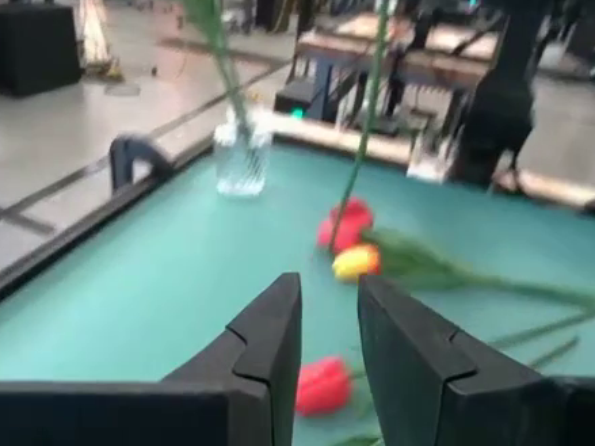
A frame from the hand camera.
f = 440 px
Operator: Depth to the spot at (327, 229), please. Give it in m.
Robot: approximately 0.47 metres
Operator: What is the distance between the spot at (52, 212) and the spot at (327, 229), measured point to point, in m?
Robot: approximately 1.88 metres
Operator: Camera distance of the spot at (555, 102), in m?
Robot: approximately 4.20 metres
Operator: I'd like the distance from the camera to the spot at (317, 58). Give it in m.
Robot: approximately 1.60 metres
